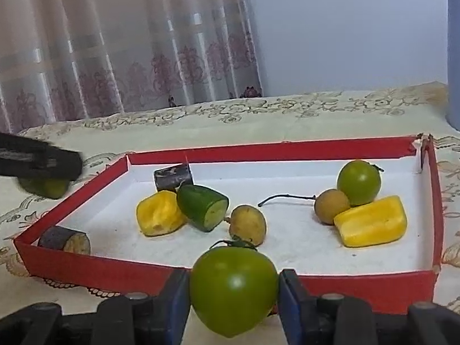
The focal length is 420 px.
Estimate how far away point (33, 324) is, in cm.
7.7
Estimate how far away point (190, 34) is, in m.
1.355
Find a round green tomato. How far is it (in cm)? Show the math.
Pixel: (231, 281)
Opposite edges: (233, 246), (233, 336)
Apparent size = 336 - 246 = 90 px
Actual size ~ 3.1 cm
Depth = focal length * actual size / apparent size = 420 * 3.1 / 90 = 14.5 cm
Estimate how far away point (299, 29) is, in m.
1.332
